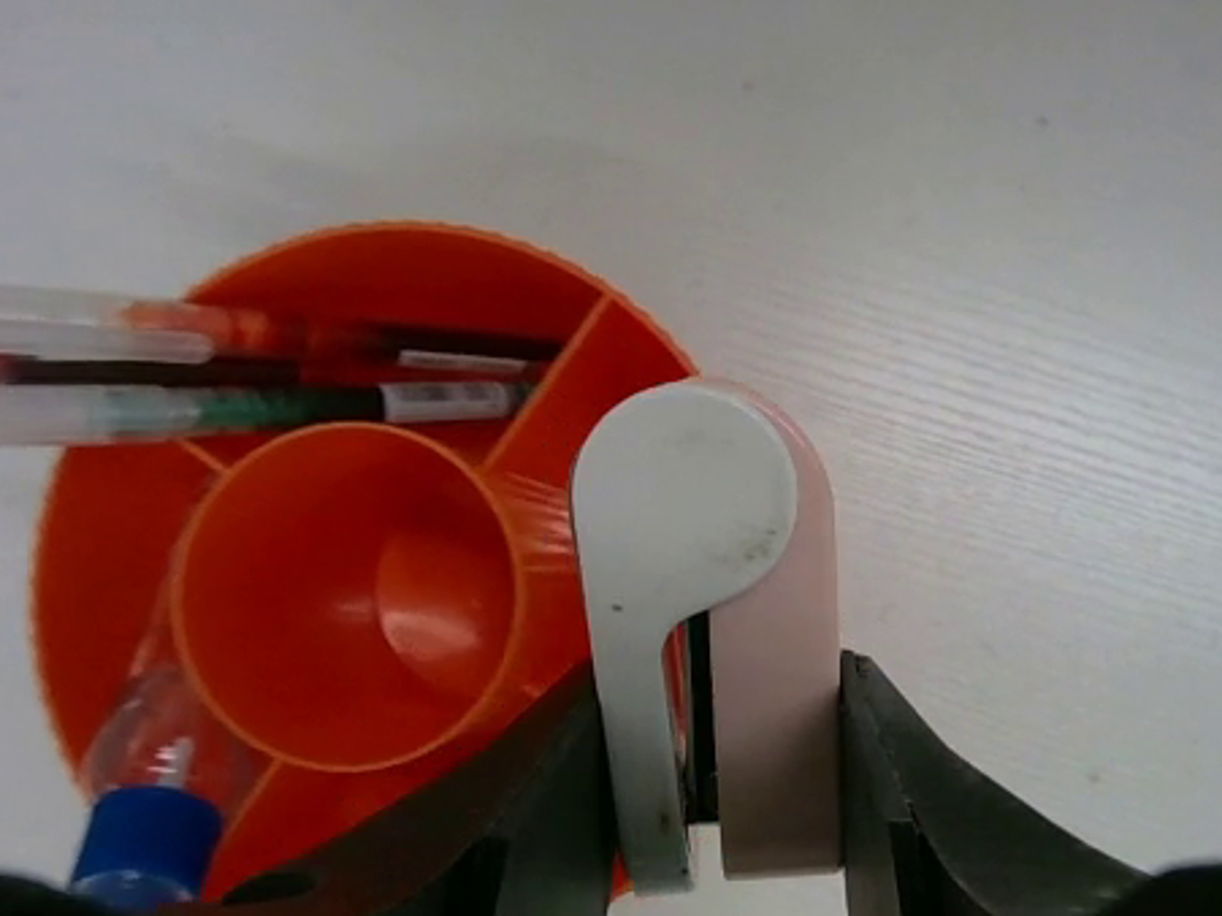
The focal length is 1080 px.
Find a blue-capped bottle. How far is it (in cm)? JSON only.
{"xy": [163, 771], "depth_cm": 20.1}
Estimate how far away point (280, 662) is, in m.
0.21
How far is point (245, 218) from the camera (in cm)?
30.7
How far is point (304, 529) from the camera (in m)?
0.23
